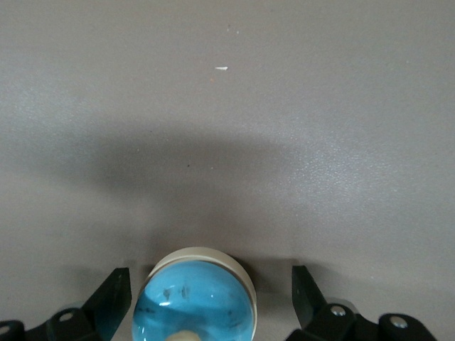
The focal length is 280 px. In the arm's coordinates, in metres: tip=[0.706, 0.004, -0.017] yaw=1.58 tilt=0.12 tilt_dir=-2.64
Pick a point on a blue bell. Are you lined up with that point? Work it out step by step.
Blue bell: pixel (195, 295)
Where the gripper would land: (211, 271)
Offset right in the picture ~ -0.002 m
Offset up in the picture ~ 0.006 m, ignoring height (the point only appears below the landing spot because of the viewpoint)
Picture right, in the arm's axes = (cos(yaw), sin(yaw)) = (cos(1.58), sin(1.58)) = (-0.009, 1.000)
Picture up, in the arm's axes = (-sin(yaw), cos(yaw)) = (-1.000, -0.009)
Move = offset right * picture right + offset up * picture up = -0.002 * (-0.009, 1.000) + 0.006 * (-1.000, -0.009) = (-0.006, -0.002) m
New position = tip + move = (0.706, 0.004) + (-0.006, -0.002) = (0.700, 0.002) m
Length of the move = sqrt((-0.006)**2 + (-0.002)**2) = 0.006 m
Lined up (within 0.02 m)? 0.006 < 0.02, so yes
